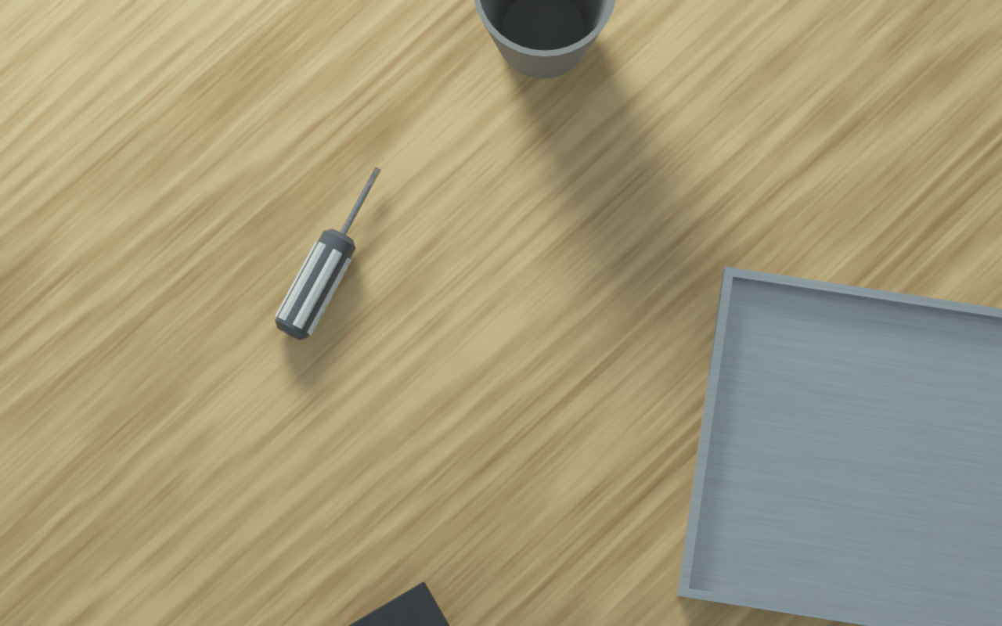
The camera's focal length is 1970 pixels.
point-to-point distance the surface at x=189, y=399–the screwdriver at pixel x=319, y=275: 10 cm
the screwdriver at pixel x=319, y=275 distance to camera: 104 cm
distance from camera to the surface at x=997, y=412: 104 cm
